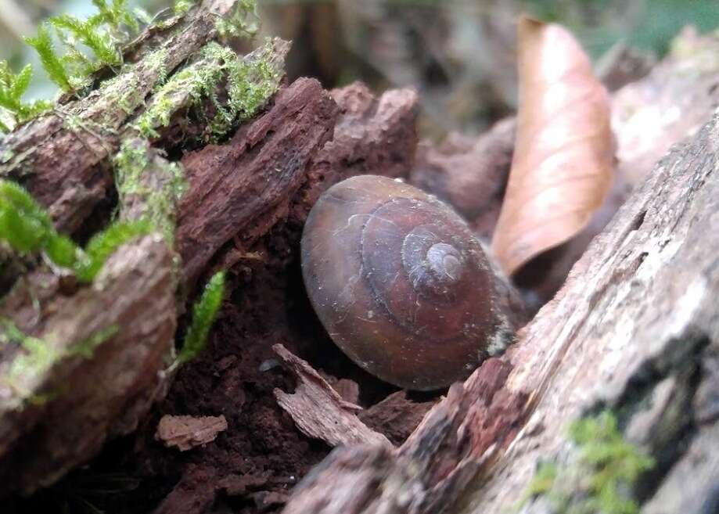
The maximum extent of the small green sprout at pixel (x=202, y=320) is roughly 10 mm.
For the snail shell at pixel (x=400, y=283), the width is 27 mm.
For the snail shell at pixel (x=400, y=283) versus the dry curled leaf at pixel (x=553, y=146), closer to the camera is the snail shell.
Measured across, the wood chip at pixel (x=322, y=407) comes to 6 mm.
